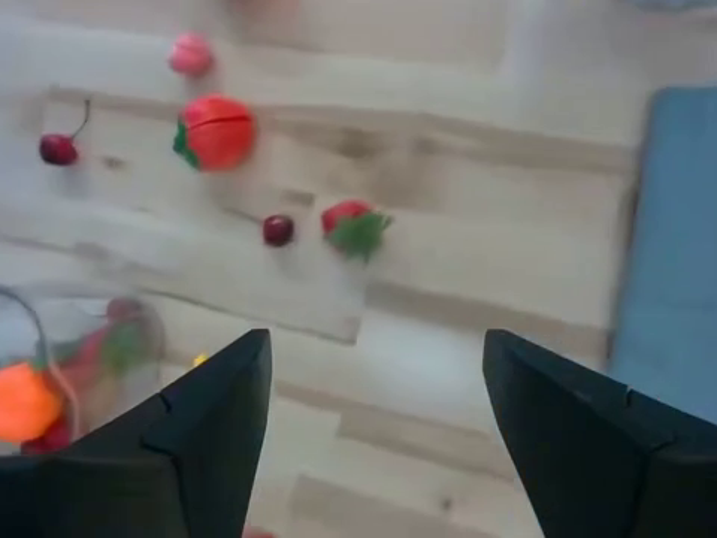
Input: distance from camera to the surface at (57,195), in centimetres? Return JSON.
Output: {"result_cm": 35.1}
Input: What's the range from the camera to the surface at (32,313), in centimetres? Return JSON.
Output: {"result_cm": 35.5}
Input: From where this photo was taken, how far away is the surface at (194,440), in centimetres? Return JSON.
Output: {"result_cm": 6.1}
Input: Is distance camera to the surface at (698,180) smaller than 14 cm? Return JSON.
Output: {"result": false}
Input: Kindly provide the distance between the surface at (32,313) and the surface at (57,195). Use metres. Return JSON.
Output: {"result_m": 0.091}
